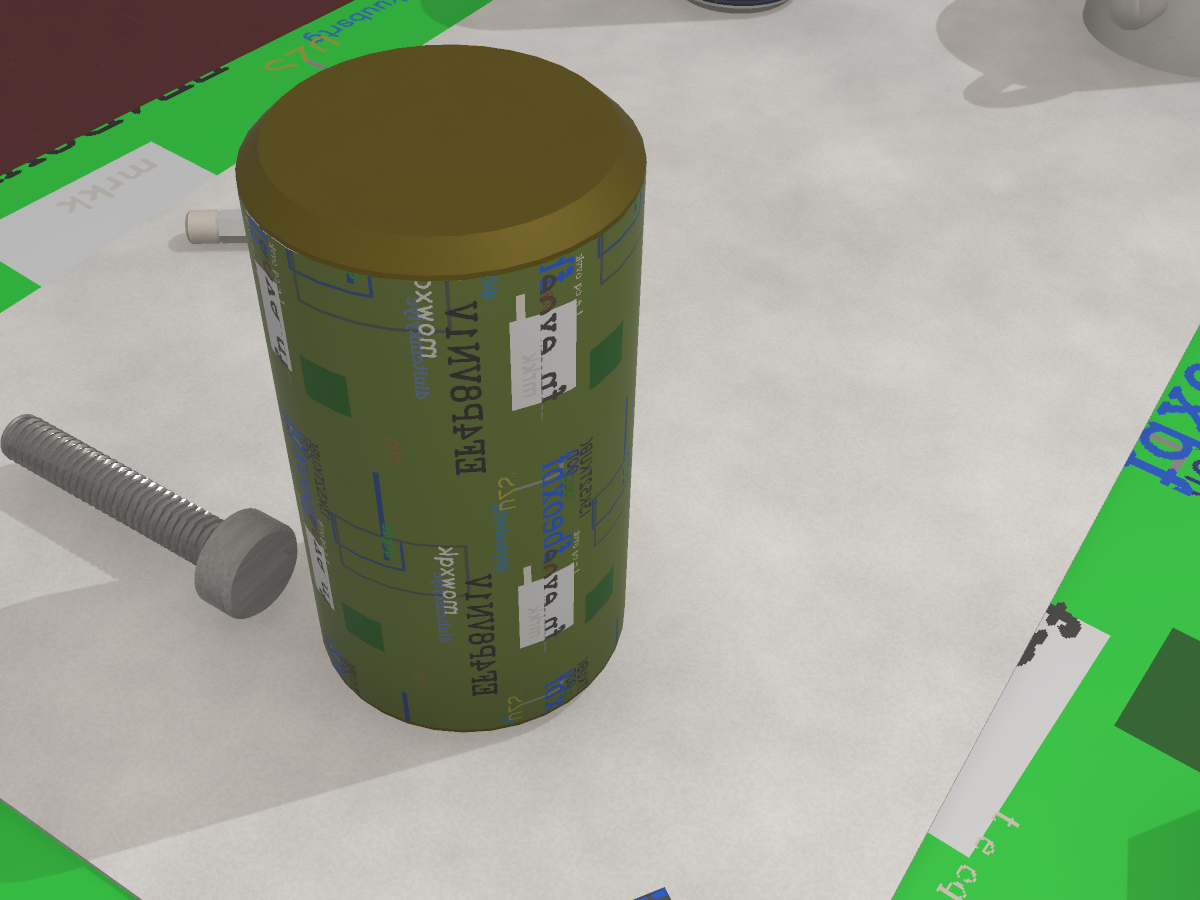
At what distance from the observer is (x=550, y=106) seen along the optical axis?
0.228 meters

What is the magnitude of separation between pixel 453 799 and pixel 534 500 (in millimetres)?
72

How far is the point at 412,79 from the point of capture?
0.766 ft

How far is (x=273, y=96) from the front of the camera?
470mm

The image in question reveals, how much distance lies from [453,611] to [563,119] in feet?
0.296

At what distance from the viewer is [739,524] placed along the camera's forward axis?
1.077ft

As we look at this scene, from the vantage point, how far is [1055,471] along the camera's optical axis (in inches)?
13.51

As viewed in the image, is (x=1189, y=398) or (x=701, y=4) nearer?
(x=1189, y=398)

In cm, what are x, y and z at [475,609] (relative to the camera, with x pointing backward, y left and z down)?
(-25.3, 2.3, 2.9)

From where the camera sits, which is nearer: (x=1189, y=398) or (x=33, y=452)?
(x=33, y=452)

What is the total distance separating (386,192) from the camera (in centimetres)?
20.9

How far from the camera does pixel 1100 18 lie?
503 mm

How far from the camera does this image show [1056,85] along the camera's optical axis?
18.99 inches

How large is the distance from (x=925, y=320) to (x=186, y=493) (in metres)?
0.203

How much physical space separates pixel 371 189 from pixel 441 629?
0.087 m

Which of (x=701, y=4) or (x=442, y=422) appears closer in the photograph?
(x=442, y=422)

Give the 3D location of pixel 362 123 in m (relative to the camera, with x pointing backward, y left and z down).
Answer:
(-0.223, 0.038, -0.053)
